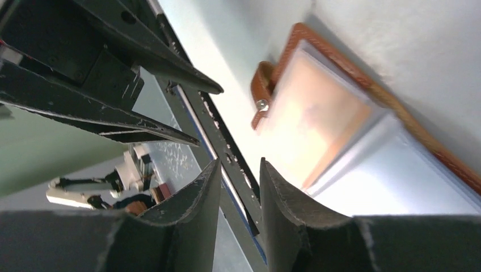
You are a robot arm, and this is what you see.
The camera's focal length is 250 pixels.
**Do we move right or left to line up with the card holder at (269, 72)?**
right

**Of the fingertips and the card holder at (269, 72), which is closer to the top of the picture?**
the card holder at (269, 72)

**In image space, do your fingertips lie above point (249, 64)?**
no

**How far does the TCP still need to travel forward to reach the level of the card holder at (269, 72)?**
7.2 centimetres

